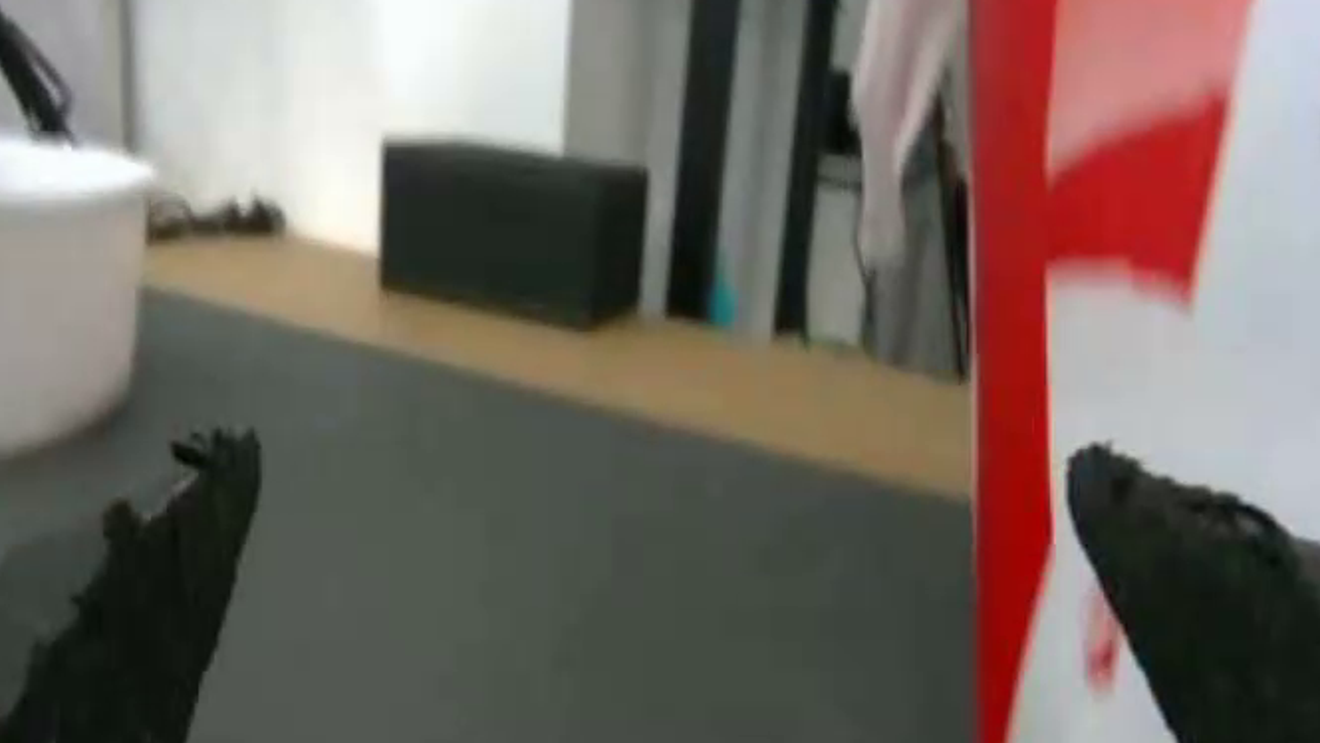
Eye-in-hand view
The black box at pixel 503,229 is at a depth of 0.792 m.
